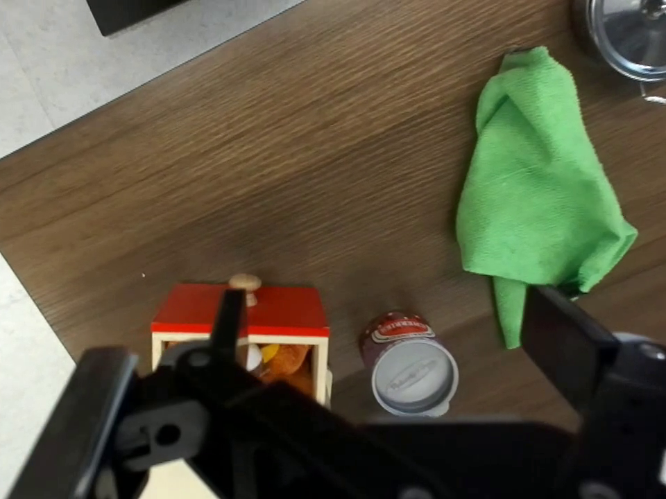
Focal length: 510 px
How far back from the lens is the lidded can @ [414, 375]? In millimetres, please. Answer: 389 mm
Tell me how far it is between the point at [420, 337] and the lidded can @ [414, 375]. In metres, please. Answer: 0.031 m
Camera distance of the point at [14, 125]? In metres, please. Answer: 0.976 m
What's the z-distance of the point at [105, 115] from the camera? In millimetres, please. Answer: 362 mm
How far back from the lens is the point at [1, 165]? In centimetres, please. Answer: 36.9 cm
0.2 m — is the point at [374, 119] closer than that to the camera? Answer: no
